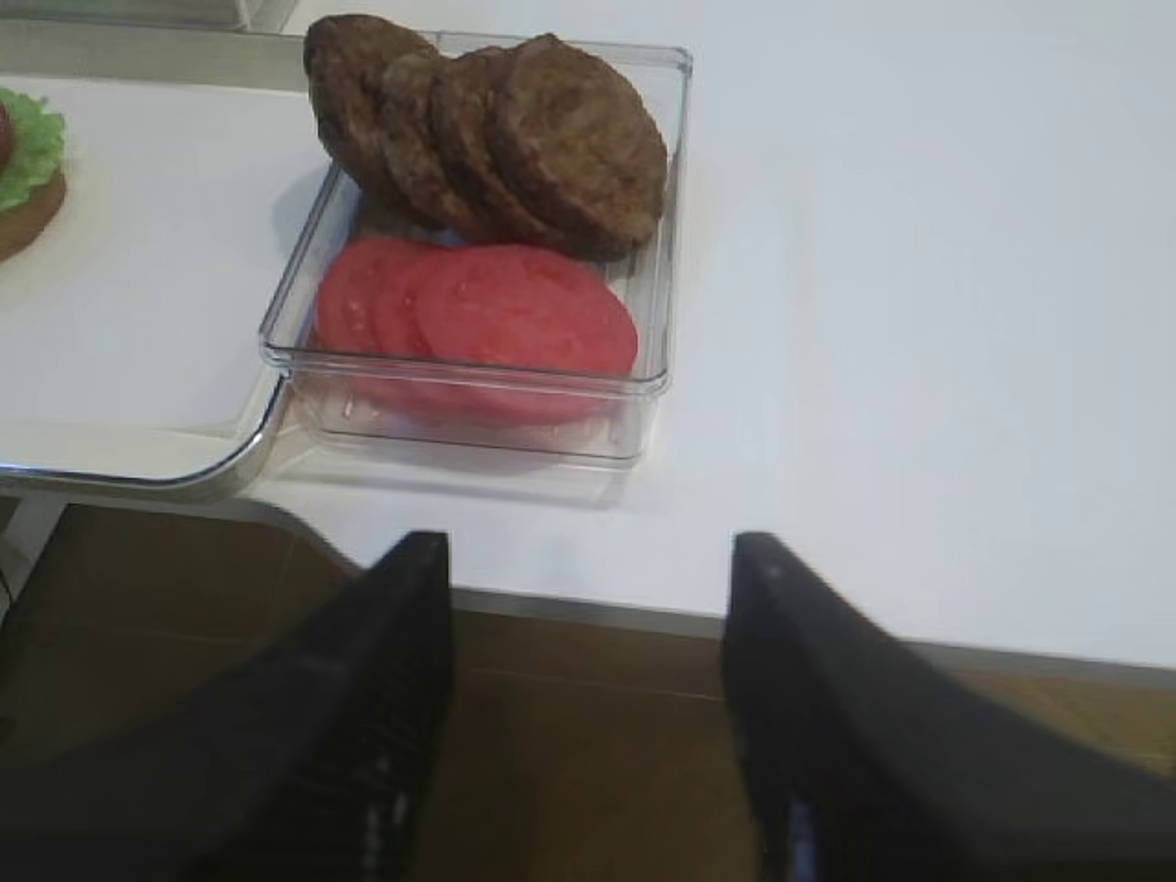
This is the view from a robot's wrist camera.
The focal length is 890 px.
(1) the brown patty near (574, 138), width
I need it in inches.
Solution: 3.1
